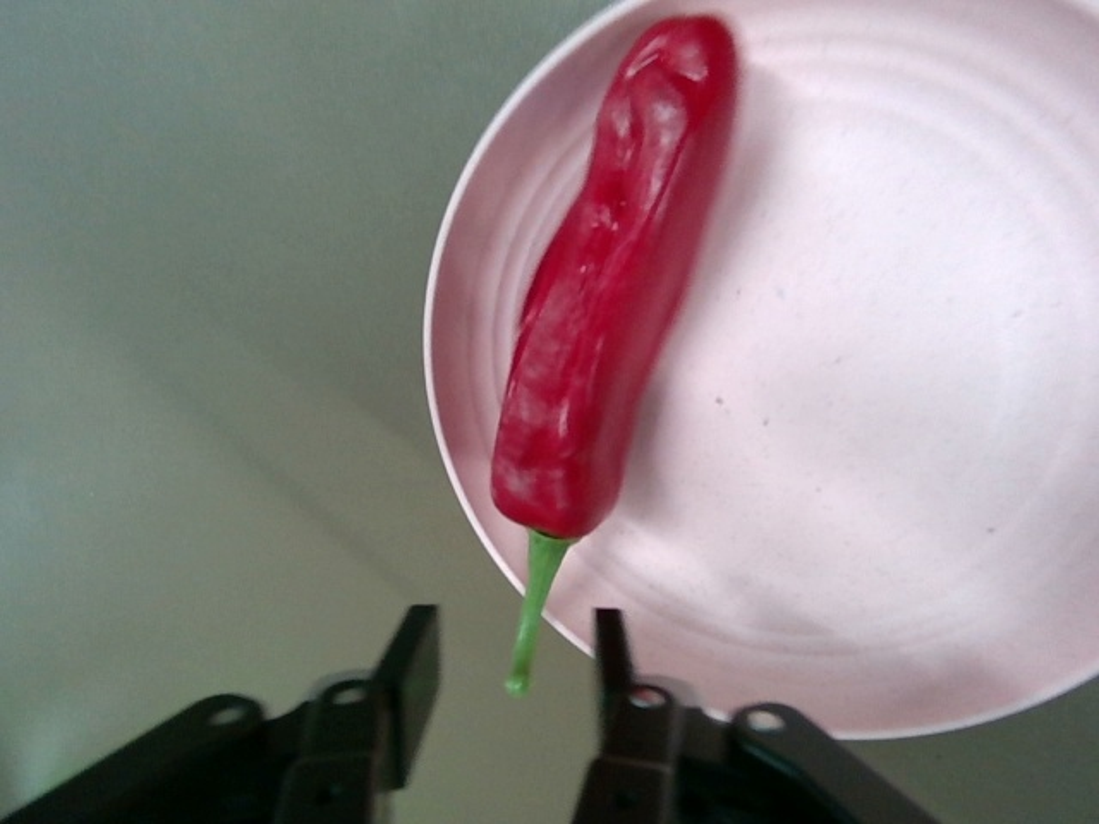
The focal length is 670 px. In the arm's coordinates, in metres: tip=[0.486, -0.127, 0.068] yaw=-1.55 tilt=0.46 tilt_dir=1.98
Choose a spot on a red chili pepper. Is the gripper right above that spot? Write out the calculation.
Red chili pepper: at (605, 294)
Where the gripper would land: (601, 563)
Gap right in the image ~ 0.013 m
Gap up in the image ~ 0.090 m
Image right, in the arm's axes = (cos(yaw), sin(yaw)) = (cos(-1.55), sin(-1.55)) = (0.021, -1.000)
Image up, in the arm's axes = (-sin(yaw), cos(yaw)) = (1.000, 0.021)
Move = gap right * image right + gap up * image up = 0.013 * (0.021, -1.000) + 0.090 * (1.000, 0.021) = (0.090, -0.011) m
New position = tip + move = (0.486, -0.127) + (0.090, -0.011) = (0.576, -0.138) m
Distance to move = sqrt(0.090**2 + (-0.011)**2) = 0.091 m
Lined up (within 0.02 m)? 0.091 >= 0.02, so no
